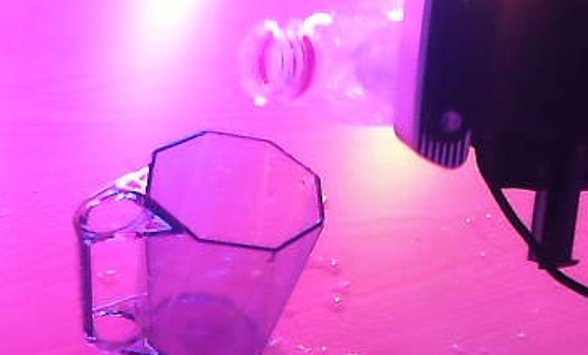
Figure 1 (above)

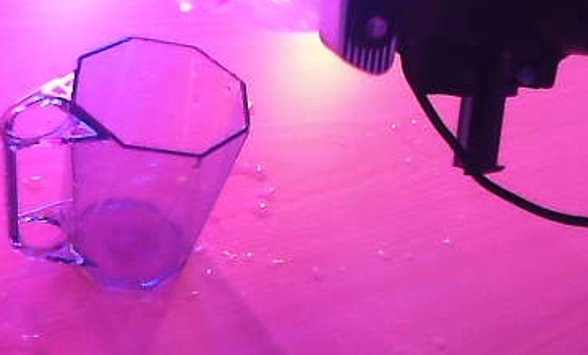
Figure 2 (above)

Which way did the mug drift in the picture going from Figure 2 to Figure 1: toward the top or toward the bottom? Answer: toward the bottom
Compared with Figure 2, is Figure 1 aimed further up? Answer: yes
